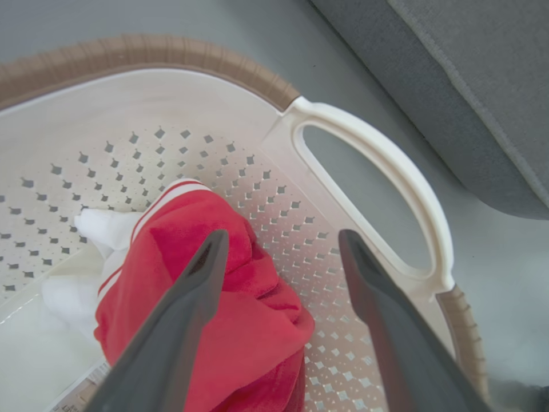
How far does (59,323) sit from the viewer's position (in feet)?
0.58

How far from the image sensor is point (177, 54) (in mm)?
97

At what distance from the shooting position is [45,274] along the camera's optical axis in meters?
0.17

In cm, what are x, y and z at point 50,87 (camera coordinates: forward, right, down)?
(8.7, -7.0, -3.7)

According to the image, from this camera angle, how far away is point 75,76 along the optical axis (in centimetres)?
9.0

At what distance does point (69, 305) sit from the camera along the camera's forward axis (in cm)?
17.2

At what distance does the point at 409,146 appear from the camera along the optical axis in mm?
344

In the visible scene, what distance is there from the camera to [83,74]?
9.0 centimetres

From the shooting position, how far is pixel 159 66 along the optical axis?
98 mm

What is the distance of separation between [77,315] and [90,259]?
0.04 metres

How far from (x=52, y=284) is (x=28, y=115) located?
12.8 cm

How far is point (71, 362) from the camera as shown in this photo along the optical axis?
17.5 cm

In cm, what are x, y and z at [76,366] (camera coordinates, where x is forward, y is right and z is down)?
(17.5, -12.3, 10.0)

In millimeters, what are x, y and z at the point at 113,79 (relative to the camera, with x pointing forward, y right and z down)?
(96, -55, -43)
